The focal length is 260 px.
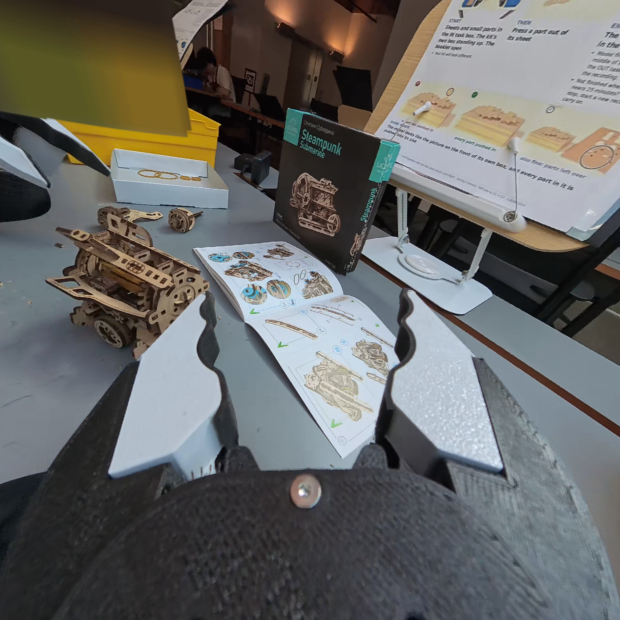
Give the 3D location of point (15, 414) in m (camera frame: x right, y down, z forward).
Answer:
(-0.177, 0.063, 0.156)

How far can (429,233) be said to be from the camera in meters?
1.880

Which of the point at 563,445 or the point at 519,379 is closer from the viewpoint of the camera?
the point at 563,445

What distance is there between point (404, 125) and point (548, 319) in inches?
41.83

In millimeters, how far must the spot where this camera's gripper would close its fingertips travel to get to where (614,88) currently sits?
361

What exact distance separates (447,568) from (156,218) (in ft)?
1.500

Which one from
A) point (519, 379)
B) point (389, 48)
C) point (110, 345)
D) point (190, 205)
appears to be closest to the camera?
point (110, 345)

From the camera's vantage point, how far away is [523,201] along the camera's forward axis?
283 millimetres

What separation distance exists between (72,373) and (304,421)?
0.169m

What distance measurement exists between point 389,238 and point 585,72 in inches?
12.78

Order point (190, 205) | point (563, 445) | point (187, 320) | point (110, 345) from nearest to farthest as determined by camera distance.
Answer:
point (187, 320)
point (110, 345)
point (563, 445)
point (190, 205)

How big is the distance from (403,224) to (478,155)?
0.567 feet

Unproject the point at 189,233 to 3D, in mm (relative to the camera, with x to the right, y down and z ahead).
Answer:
(-174, -110, 376)

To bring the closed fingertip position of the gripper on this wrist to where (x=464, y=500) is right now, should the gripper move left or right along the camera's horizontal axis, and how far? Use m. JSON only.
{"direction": "right", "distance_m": 0.033}

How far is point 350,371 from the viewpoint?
0.241 meters

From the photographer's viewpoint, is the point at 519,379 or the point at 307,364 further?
the point at 519,379

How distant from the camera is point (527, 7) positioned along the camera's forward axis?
0.287 m

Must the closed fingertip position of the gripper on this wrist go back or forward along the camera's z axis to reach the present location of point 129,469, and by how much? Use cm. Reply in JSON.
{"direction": "back", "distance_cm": 9.6}

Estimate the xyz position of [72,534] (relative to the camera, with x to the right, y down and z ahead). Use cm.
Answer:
(-4.4, 4.1, 4.8)

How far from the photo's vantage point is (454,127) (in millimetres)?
333

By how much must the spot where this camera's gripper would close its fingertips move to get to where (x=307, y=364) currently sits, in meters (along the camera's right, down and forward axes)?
(-0.001, 0.062, 0.078)

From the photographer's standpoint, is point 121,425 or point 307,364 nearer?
point 121,425

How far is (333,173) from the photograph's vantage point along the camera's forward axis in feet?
1.119

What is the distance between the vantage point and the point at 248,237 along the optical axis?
16.20 inches

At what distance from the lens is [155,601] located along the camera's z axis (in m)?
0.038

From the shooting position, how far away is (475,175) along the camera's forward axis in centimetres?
31.3

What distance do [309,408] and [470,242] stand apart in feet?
3.899
